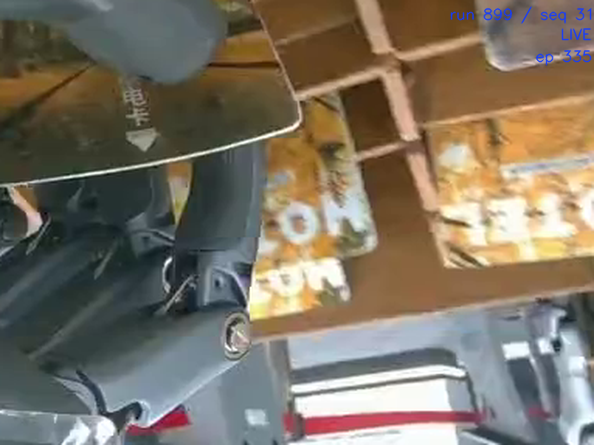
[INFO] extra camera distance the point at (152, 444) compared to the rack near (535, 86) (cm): 109
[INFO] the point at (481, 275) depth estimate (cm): 22
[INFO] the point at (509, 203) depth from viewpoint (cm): 19
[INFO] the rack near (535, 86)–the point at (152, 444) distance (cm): 122
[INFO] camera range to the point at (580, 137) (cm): 18
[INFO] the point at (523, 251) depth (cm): 19
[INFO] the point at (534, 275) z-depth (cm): 21
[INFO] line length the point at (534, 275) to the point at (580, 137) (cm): 5
